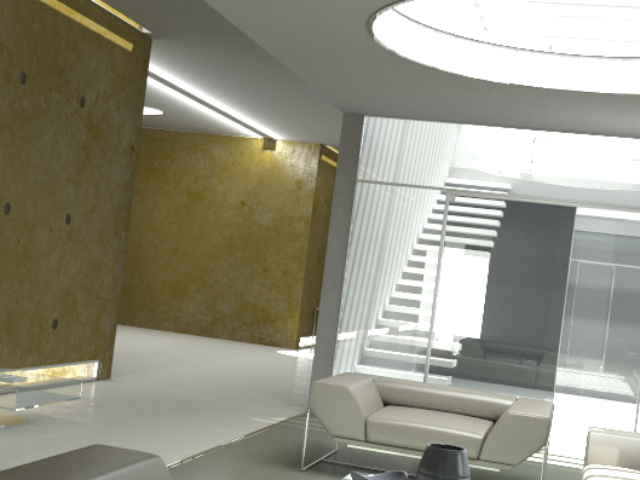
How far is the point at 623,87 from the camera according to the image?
7.22 metres

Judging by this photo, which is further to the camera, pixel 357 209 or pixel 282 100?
pixel 282 100

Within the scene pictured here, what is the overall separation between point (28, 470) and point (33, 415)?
4673 millimetres

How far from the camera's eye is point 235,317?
56.5ft

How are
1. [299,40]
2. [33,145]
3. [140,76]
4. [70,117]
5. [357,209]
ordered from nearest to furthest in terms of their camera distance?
[299,40] → [33,145] → [70,117] → [357,209] → [140,76]

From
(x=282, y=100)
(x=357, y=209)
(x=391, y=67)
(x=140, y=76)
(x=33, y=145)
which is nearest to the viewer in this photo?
(x=391, y=67)

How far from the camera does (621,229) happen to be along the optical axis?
8955 mm

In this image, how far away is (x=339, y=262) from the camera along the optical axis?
954 cm

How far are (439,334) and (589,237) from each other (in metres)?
1.50

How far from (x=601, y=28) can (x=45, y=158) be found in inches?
174

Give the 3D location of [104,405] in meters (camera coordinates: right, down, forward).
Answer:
(-1.71, 1.32, 8.47)

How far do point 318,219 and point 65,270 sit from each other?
28.4 ft

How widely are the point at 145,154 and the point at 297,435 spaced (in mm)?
10384

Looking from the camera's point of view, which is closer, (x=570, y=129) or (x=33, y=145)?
(x=33, y=145)

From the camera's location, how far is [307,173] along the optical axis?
1708cm

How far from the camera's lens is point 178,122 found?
54.5 feet

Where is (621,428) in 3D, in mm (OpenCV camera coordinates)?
(2485, 1558, 8863)

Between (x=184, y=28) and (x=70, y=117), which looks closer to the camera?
(x=70, y=117)

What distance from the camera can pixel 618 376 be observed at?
8891 mm

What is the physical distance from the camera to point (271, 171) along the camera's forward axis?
678 inches

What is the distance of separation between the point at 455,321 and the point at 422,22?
10.3 ft

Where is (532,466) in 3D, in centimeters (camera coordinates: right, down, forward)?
(161, 171, 811)

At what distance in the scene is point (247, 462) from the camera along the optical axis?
6.80m
